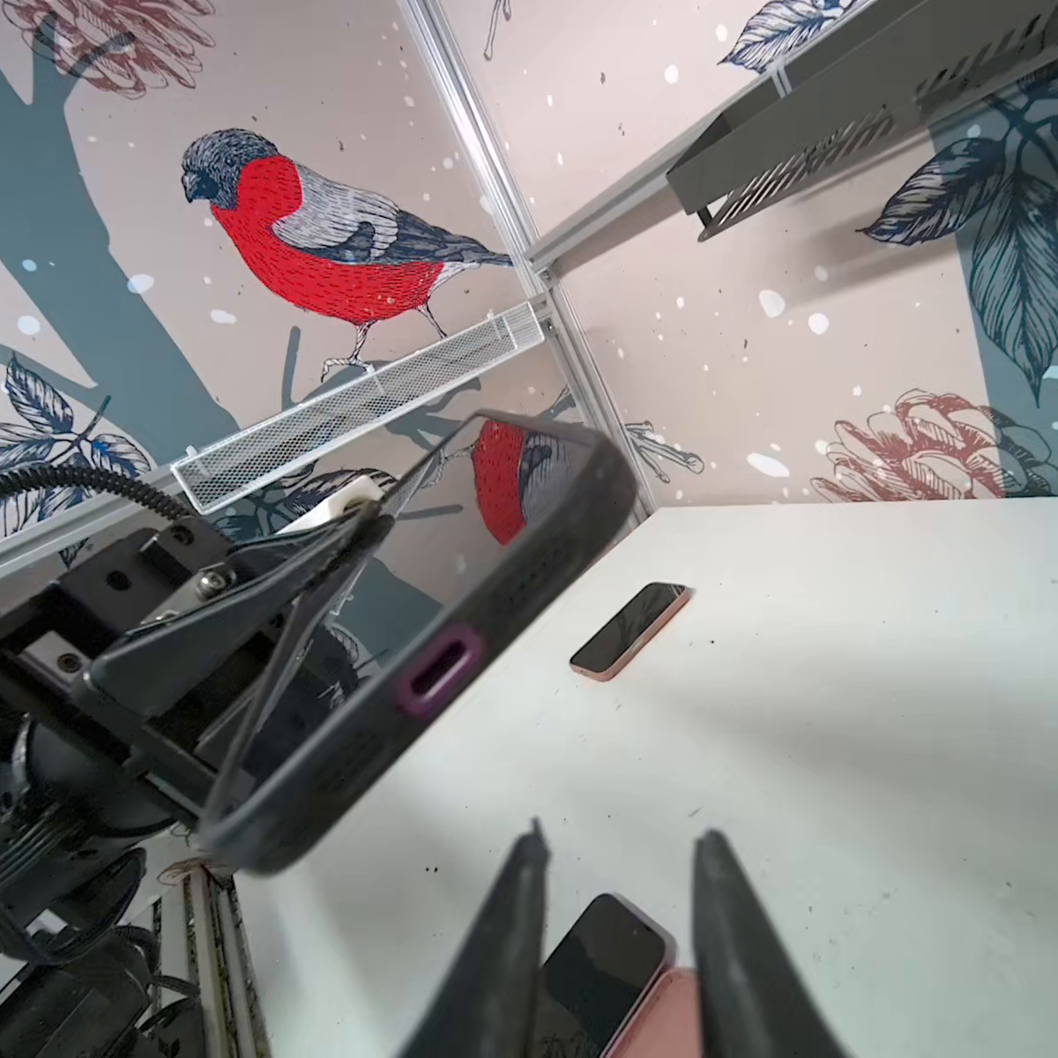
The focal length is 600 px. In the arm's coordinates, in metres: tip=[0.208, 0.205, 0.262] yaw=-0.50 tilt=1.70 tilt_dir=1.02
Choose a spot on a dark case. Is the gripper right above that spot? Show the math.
Dark case: pixel (536, 567)
Spot straight below the gripper: (612, 859)
Gap right in the image ≈ 0.011 m (as if seen from straight overhead; perspective puts the point's pixel left of the landing spot)
Gap up in the image ≈ -0.003 m
Image right, in the arm's axes = (cos(yaw), sin(yaw)) = (cos(-0.50), sin(-0.50)) = (0.878, -0.479)
Image up, in the arm's axes = (-sin(yaw), cos(yaw)) = (0.479, 0.878)
Move = gap right · image right + gap up · image up = 0.011 · (0.878, -0.479) + (-0.003) · (0.479, 0.878) = (0.008, -0.008) m
New position = tip + move = (0.208, 0.205) + (0.008, -0.008) = (0.216, 0.197) m
Distance to move = √(0.008² + (-0.008)²) = 0.011 m
Lined up (within 0.02 m)? 0.011 < 0.02, so yes
